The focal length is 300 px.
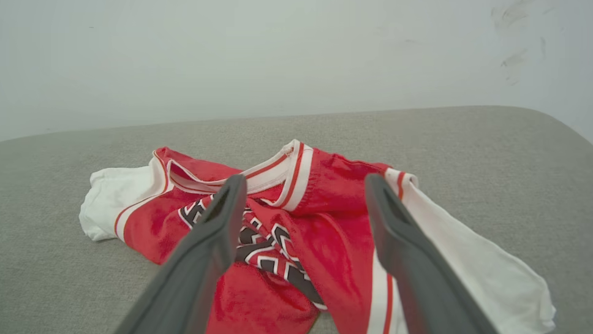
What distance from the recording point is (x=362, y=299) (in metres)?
0.193

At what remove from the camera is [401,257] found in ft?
0.253

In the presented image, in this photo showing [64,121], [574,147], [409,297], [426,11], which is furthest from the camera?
[64,121]

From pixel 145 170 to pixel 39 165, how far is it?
0.719 feet

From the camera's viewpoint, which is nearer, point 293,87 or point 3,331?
point 3,331

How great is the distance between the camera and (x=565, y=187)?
30.5 cm

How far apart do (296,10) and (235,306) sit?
20.92 inches

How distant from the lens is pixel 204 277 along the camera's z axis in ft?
0.239

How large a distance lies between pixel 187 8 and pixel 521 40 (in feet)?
2.122

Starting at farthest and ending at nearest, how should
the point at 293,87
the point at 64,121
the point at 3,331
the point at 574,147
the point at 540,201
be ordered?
the point at 64,121 → the point at 293,87 → the point at 574,147 → the point at 540,201 → the point at 3,331

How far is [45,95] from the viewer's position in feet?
2.366

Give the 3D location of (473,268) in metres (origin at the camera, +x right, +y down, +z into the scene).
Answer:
(0.120, 0.069, 0.198)

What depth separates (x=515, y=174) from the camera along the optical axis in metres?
0.326

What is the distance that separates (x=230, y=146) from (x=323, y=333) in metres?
0.288

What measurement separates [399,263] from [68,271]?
325 mm

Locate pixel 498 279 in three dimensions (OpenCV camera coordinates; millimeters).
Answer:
(134, 75, 191)

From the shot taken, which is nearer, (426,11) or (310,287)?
(310,287)

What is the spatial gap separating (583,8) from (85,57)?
1.004 metres

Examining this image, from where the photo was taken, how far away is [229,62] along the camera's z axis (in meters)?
0.632

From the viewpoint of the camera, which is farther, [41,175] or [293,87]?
[293,87]

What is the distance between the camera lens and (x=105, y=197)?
341 mm

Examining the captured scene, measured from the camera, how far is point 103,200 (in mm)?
337

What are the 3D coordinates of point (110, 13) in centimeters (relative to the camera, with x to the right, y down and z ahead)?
(-37.7, -31.2, 59.9)
